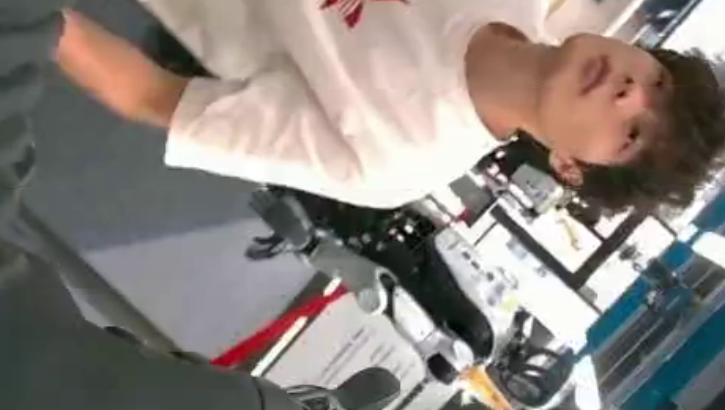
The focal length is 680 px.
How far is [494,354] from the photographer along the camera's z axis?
1992 millimetres

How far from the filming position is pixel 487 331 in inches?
77.74

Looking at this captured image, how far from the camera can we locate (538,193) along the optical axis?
450.9 centimetres

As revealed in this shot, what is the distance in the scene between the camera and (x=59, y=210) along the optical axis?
2.771m
